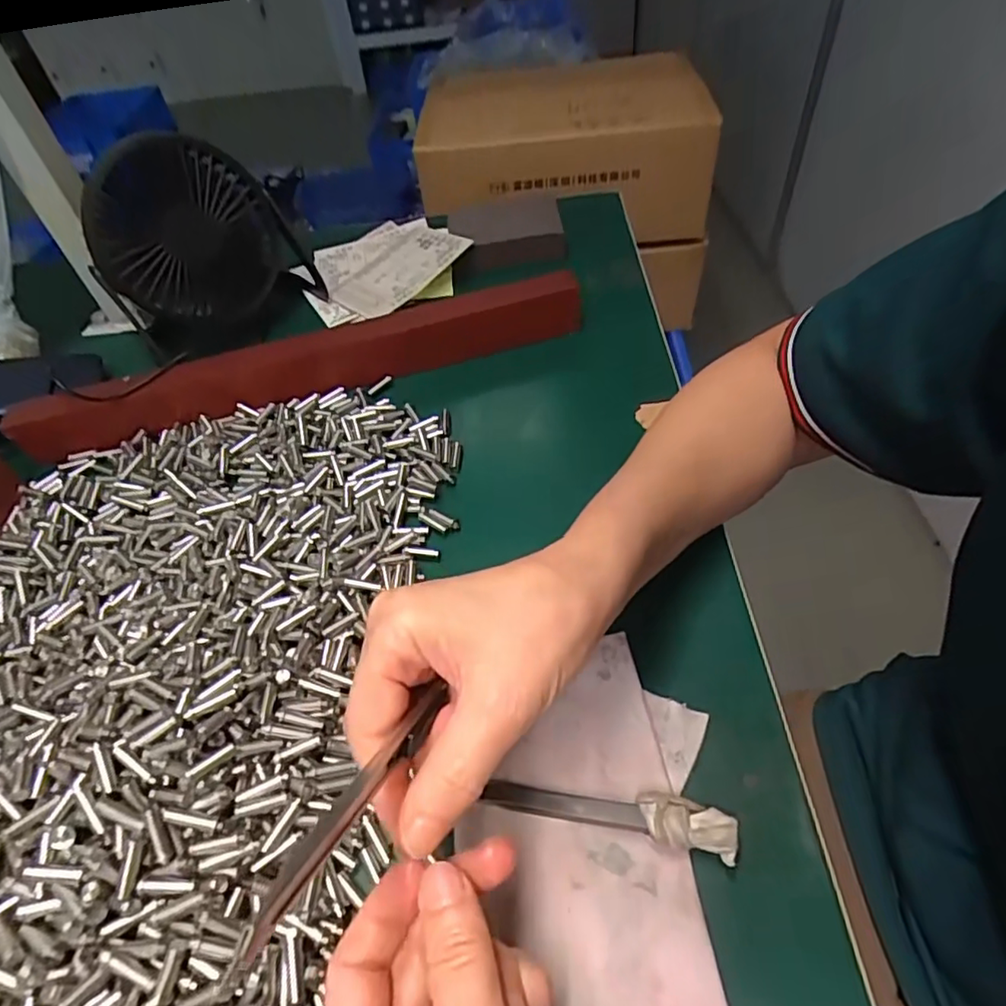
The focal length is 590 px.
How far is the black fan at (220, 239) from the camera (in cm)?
45.7
